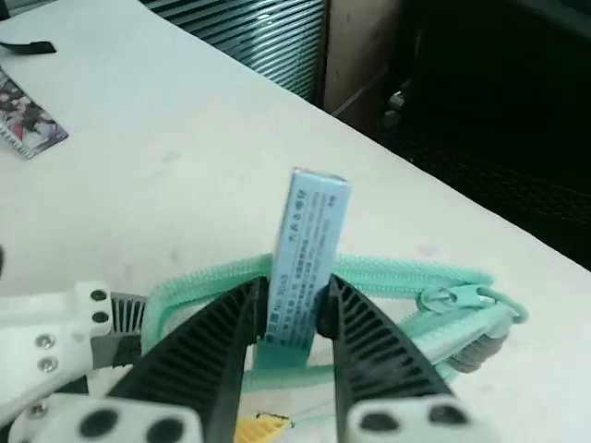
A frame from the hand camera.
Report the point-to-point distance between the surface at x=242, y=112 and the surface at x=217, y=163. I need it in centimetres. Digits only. 9.6
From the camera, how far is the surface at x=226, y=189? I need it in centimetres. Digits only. 42.1
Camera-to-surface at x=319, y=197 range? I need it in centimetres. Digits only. 12.5
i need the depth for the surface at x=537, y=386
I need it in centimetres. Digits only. 33.2
